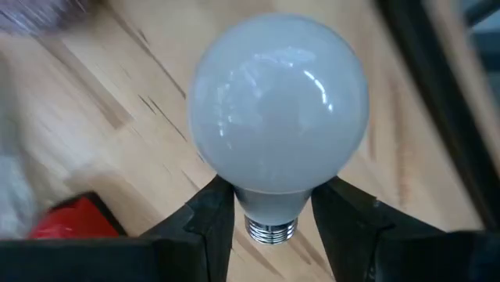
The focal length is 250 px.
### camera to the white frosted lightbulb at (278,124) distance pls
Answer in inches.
It's 2.7 inches away.

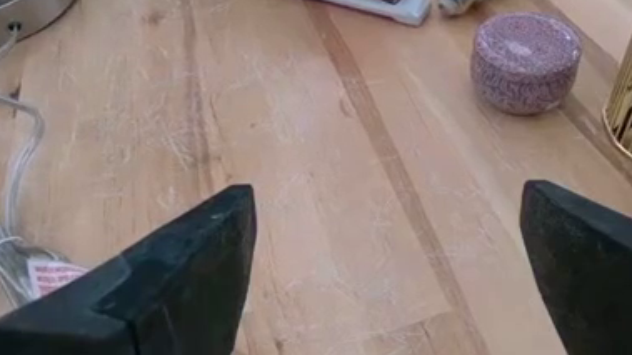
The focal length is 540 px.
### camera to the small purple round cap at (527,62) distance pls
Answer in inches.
It's 11.9 inches away.

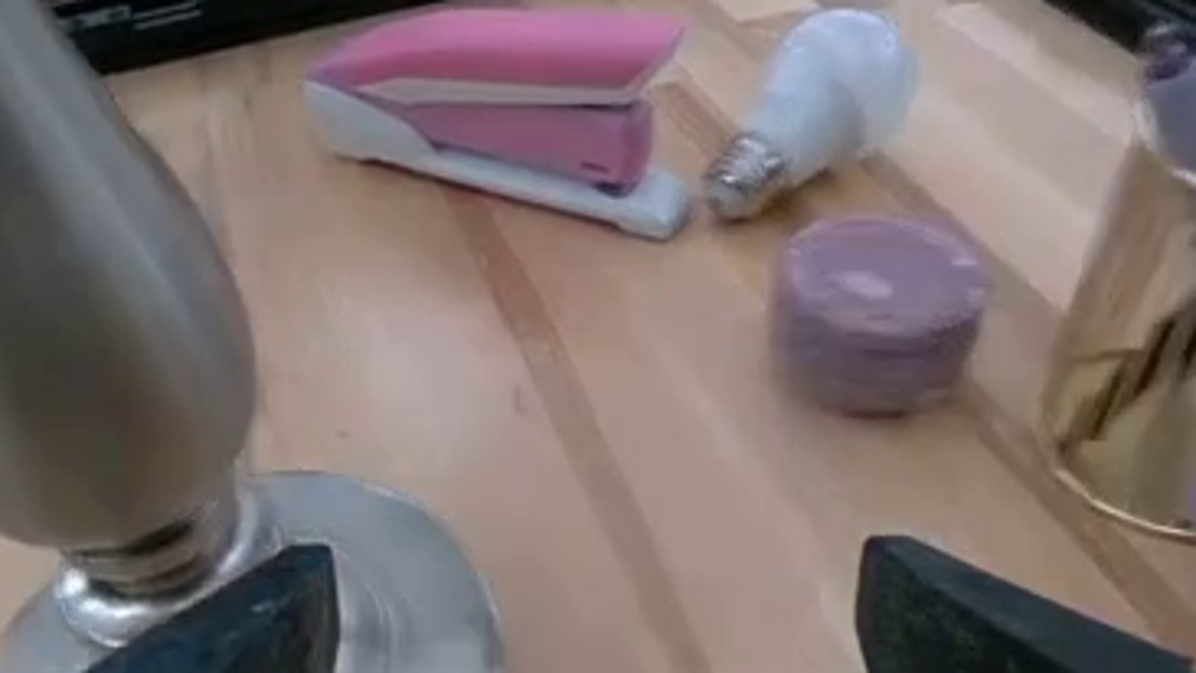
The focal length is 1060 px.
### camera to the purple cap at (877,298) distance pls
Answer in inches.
It's 12.1 inches away.

